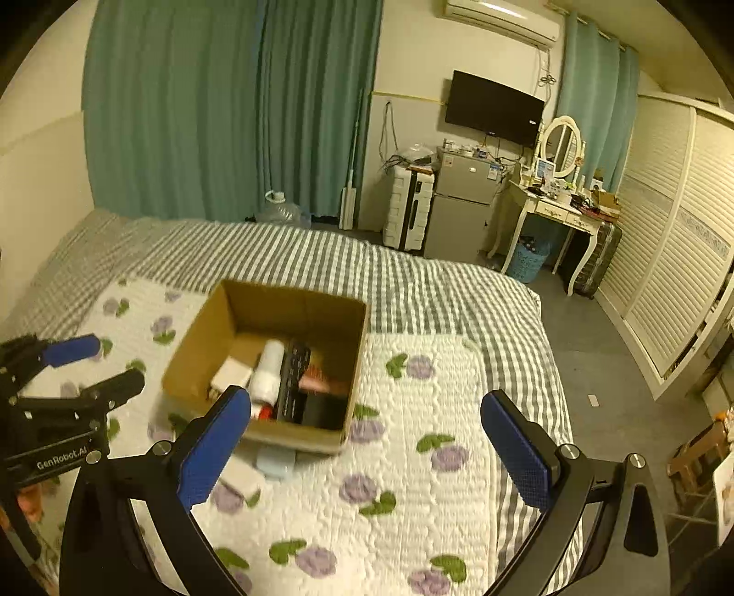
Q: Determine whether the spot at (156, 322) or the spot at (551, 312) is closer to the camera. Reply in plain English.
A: The spot at (156, 322) is in front.
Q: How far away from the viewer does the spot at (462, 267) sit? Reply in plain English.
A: Estimated at 0.65 metres.
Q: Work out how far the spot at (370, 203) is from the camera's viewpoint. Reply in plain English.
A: The camera is 2.24 metres from the spot at (370, 203).
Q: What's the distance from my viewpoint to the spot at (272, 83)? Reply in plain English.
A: About 1.65 metres from the camera.
